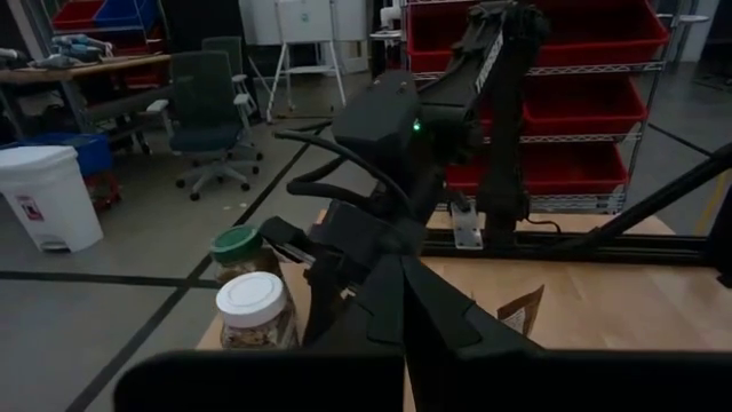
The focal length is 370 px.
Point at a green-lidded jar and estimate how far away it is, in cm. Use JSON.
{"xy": [243, 256], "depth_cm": 30.9}
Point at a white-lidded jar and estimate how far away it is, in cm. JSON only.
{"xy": [255, 307], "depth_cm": 24.1}
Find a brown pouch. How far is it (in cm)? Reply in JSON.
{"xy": [519, 310], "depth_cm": 42.4}
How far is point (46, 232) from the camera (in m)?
2.243
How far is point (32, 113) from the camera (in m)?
3.034
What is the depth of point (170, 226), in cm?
252.8
